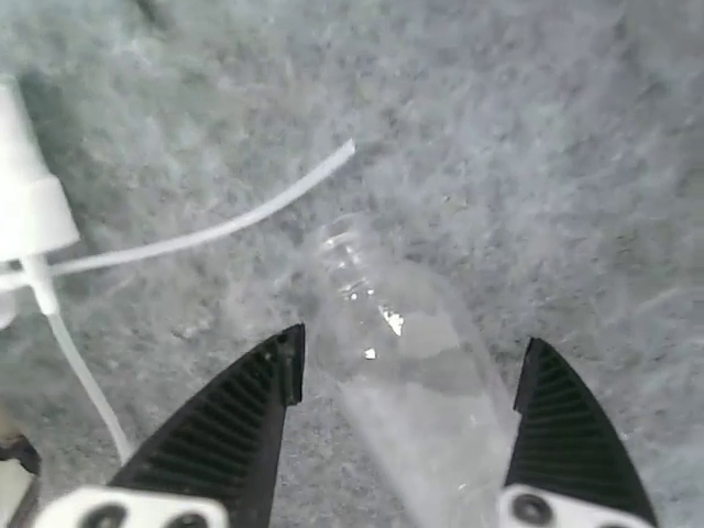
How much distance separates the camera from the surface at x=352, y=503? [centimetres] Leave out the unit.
19.0
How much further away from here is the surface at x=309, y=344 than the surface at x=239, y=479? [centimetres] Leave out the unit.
7.4
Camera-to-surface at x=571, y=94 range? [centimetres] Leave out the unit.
13.2
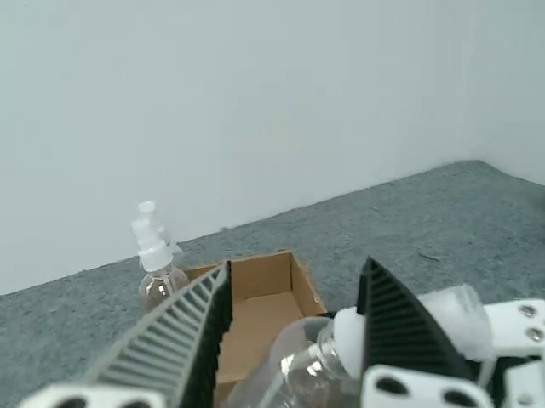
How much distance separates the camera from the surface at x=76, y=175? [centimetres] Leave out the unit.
53.7
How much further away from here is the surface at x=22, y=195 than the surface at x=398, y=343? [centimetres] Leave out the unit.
44.1
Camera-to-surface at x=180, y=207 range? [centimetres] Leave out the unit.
60.9
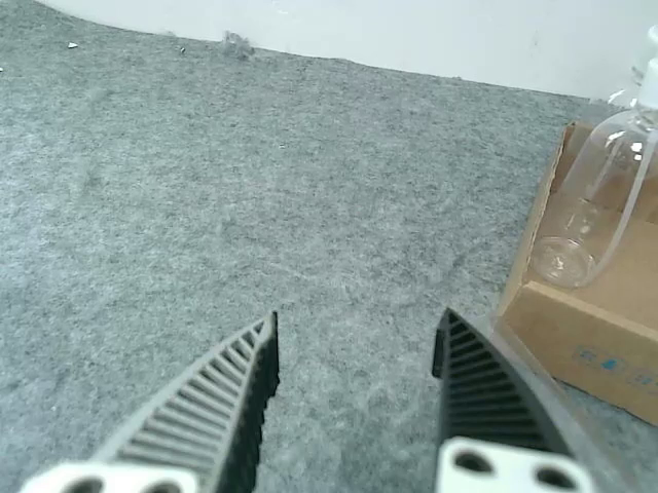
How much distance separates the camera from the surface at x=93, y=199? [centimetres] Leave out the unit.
31.8
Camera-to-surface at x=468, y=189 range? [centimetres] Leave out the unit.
34.3
